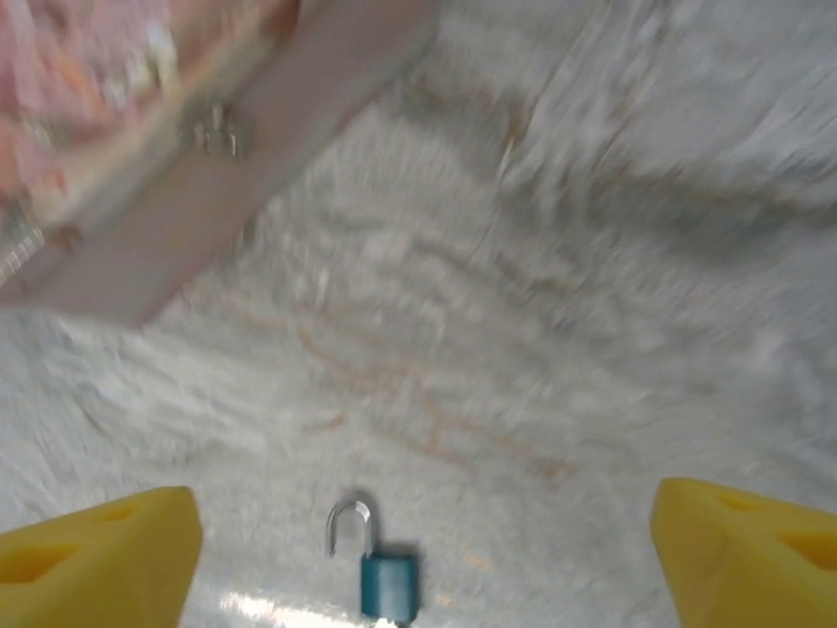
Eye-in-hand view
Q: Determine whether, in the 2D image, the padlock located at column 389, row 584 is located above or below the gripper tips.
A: below
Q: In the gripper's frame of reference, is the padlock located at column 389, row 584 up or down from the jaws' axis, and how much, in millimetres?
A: 120 millimetres down
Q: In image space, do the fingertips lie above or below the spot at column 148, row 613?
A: above
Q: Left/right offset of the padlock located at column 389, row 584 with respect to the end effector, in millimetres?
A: 14 millimetres left
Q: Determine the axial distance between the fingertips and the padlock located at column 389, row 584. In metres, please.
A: 0.074 metres
